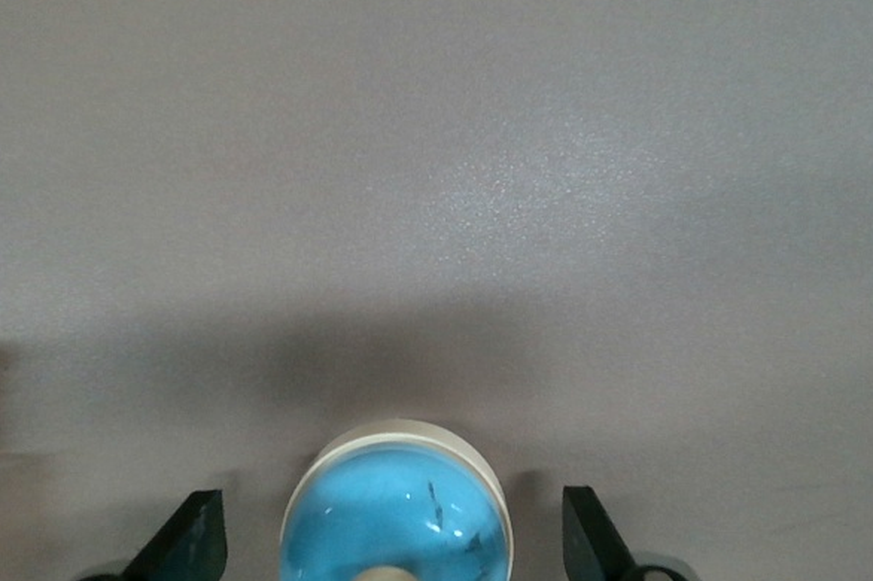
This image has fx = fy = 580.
**Question:** How far off is the round blue bell located at x=398, y=543 from whoever took this picture?
**Answer:** 13.1cm

**Question:** For alignment with the round blue bell located at x=398, y=543, what lateral step should the arm take?
**Answer:** Right by 0.3cm

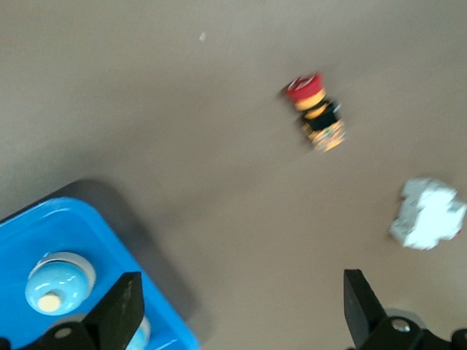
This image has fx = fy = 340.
**Question:** How far off is the white clip from whoever took this picture?
**Answer:** 40.8cm

**Question:** For alignment with the white clip, what lateral step should the arm take?
**Answer:** Right by 21.0cm

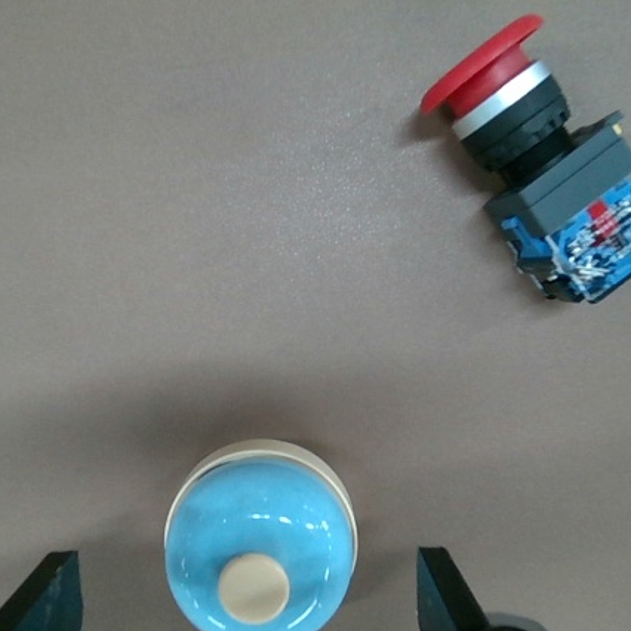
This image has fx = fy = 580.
**Question:** How far off is the smooth blue domed bell from whoever took this picture?
**Answer:** 15.7cm

**Question:** For alignment with the smooth blue domed bell, what lateral step should the arm take?
**Answer:** Right by 0.4cm

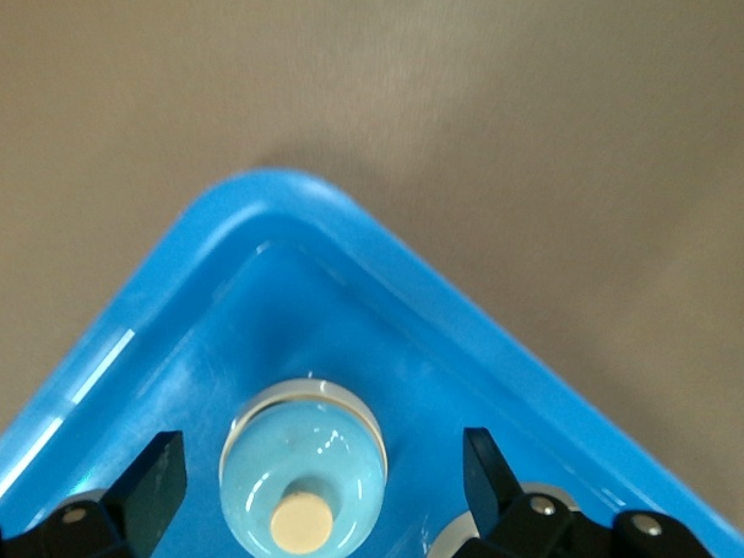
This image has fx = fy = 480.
**Question:** How far off is the pale blue bell from whoever took this picture?
**Answer:** 15.7cm

**Question:** For alignment with the pale blue bell, what lateral step should the arm take?
**Answer:** Left by 0.5cm

